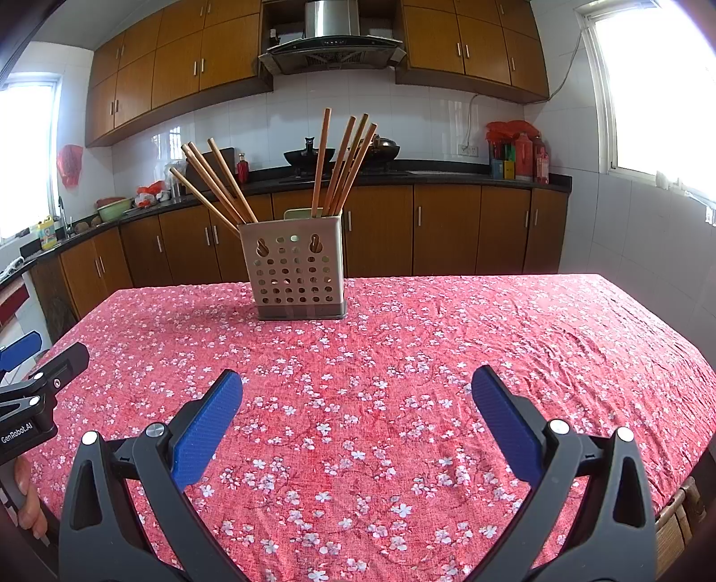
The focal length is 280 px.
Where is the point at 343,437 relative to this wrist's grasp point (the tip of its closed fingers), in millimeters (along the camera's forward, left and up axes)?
(81, 13, -88)

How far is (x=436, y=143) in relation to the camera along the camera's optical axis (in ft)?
5.923

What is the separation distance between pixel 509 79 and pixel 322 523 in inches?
88.61

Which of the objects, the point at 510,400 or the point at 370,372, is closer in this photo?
the point at 510,400

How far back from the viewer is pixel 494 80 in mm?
1284

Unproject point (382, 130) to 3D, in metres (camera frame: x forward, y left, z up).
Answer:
(1.752, -0.179, 1.158)

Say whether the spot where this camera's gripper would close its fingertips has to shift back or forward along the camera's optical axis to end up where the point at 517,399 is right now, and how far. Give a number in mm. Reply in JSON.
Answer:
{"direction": "back", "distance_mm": 53}

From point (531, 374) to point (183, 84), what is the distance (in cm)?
216.0

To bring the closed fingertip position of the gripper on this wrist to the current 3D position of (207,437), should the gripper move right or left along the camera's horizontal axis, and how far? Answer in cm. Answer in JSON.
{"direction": "left", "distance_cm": 5.3}

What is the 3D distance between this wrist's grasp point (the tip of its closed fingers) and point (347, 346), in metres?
0.204

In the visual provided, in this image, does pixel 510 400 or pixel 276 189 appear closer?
pixel 510 400

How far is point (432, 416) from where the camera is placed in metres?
0.226

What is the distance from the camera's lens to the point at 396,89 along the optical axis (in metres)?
1.619

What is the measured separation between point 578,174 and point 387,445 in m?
2.049

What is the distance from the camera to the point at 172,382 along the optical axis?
0.260 metres

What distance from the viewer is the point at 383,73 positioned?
155.7 cm

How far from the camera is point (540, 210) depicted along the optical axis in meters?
1.475

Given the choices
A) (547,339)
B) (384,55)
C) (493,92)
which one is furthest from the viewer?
(493,92)

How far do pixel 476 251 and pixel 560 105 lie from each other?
136.2 centimetres

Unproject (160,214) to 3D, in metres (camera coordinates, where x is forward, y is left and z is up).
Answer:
(1.323, 1.197, 0.464)

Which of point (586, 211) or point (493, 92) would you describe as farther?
point (493, 92)

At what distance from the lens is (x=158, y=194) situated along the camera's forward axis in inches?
66.01

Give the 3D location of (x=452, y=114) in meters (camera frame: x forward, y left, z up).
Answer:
(1.710, -0.723, 1.345)

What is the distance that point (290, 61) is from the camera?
1280mm

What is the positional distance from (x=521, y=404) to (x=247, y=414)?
0.237 metres

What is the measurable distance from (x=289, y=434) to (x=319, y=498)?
68 millimetres

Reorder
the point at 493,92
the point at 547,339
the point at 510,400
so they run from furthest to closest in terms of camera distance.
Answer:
the point at 493,92
the point at 547,339
the point at 510,400
